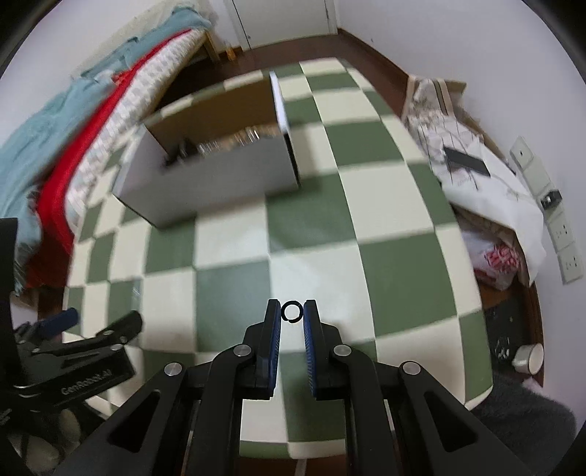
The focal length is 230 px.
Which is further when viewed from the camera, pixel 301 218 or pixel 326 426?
pixel 301 218

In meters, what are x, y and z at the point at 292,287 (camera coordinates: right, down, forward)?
(0.000, 0.031, 0.179)

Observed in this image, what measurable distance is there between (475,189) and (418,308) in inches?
19.07

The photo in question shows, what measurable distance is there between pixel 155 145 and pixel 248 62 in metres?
1.73

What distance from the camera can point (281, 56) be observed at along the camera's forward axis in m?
1.26

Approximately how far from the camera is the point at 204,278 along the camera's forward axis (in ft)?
0.64

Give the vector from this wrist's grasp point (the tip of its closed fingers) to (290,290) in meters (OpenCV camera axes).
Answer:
(-0.002, -0.003, 0.049)

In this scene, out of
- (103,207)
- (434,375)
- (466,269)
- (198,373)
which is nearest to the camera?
(198,373)

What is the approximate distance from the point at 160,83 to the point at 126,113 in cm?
28.1

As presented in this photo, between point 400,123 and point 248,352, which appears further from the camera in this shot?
point 400,123

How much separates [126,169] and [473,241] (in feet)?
2.35

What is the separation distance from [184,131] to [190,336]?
24.4 centimetres

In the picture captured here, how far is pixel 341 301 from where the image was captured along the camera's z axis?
0.17 m

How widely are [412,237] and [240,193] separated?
0.532ft

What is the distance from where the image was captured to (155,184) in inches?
6.69

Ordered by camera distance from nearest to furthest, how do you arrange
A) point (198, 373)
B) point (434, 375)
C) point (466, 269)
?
point (198, 373)
point (434, 375)
point (466, 269)

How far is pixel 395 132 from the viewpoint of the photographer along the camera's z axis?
8.72 inches

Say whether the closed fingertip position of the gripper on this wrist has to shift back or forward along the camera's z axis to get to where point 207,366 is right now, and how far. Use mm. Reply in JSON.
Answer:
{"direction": "back", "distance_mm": 58}

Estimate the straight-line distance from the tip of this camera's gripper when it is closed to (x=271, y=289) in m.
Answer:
0.06

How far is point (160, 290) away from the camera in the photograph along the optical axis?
201 mm

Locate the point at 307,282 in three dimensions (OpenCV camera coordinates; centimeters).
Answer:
(1.3, 2.7, 17.8)

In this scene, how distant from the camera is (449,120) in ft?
1.69

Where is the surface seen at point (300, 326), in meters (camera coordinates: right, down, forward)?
(0.007, 0.060, 0.166)

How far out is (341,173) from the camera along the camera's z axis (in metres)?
0.21

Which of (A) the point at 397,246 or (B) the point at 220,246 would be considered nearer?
(A) the point at 397,246

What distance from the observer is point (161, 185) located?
0.17m

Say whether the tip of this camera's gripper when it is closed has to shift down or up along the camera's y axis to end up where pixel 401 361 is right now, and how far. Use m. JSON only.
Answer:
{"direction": "down", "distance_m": 0.049}
